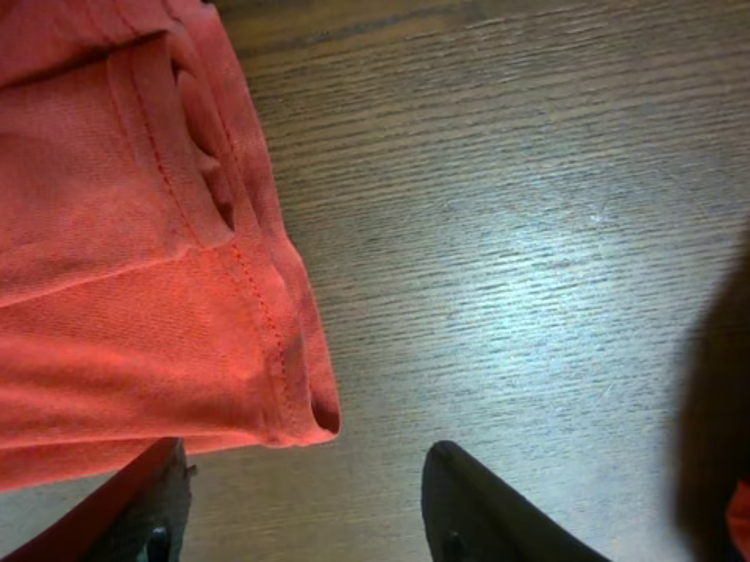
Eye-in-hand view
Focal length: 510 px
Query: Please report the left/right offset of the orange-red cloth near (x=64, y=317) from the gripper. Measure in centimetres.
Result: 7.4 to the left
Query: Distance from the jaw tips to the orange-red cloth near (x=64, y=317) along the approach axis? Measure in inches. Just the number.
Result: 2.5
